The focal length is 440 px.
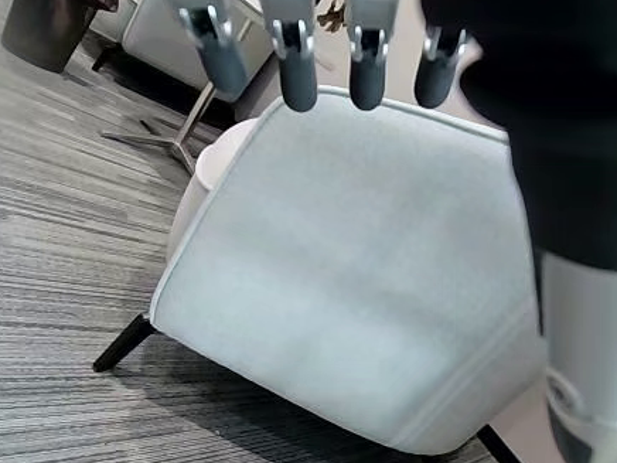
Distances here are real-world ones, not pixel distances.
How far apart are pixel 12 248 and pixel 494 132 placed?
2.556 ft

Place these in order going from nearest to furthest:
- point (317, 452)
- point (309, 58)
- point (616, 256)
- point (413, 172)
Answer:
point (616, 256), point (309, 58), point (413, 172), point (317, 452)

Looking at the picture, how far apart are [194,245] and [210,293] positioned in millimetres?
62

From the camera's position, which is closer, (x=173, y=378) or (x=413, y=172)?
(x=413, y=172)

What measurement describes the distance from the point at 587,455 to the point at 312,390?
52.0 centimetres

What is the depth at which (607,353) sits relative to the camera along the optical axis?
0.215ft

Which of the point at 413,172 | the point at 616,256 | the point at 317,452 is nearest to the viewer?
the point at 616,256

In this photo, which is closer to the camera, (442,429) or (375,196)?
(375,196)

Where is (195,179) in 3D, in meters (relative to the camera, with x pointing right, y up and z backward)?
(-0.146, 0.067, -0.603)

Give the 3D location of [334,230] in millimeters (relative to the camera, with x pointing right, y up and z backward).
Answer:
(29, 1, -497)

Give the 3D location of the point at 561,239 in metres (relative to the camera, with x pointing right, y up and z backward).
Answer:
(0.038, -0.001, -0.063)

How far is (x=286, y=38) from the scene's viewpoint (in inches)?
5.94

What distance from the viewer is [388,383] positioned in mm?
555

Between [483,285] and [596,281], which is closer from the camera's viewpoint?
[596,281]

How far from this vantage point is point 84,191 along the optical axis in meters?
1.01

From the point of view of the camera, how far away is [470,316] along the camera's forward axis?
0.51 m

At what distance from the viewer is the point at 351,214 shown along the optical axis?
19.25 inches

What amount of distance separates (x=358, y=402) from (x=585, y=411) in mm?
534

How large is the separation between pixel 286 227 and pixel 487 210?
0.732 ft

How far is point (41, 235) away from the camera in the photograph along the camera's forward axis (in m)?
0.85

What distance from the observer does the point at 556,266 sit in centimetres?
6.6

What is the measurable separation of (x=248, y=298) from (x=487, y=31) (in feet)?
1.64

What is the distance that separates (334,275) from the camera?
513mm
